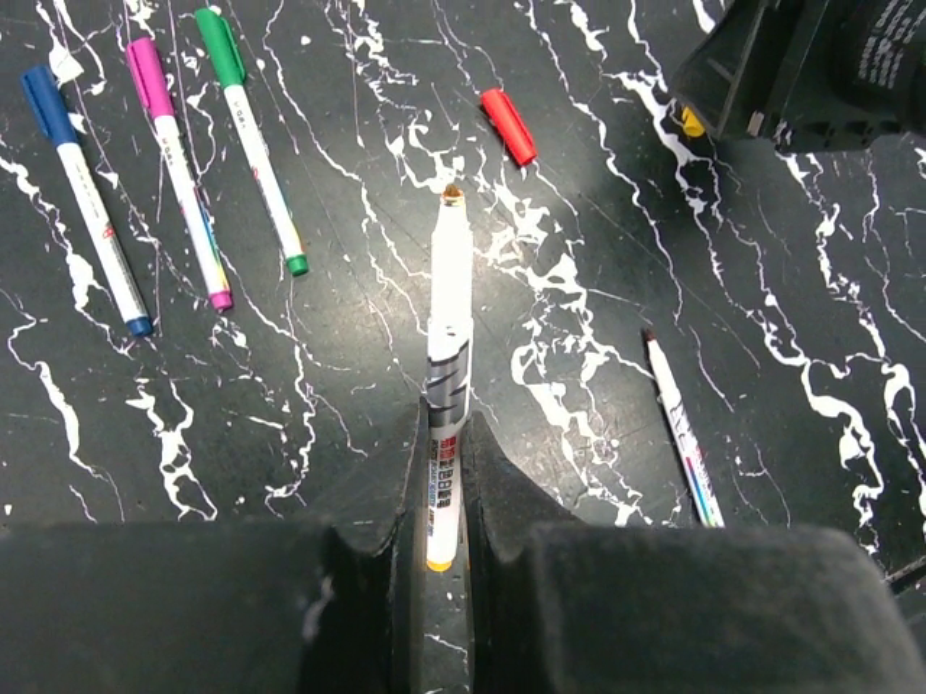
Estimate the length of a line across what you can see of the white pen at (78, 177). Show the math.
Real size ≈ 14.0 cm
Endpoints: (32, 70), (146, 335)
Size in the image = sqrt((146 - 32)^2 + (335 - 70)^2) = 288 px
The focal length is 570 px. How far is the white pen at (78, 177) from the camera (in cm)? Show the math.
Distance = focal length * real size / size in the image = 570 * 14.0 / 288 = 27.7 cm
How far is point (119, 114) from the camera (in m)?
0.29
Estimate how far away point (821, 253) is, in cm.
32.5
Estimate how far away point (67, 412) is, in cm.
27.9
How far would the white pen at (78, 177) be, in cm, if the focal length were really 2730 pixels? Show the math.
Distance = focal length * real size / size in the image = 2730 * 14.0 / 288 = 132.7 cm
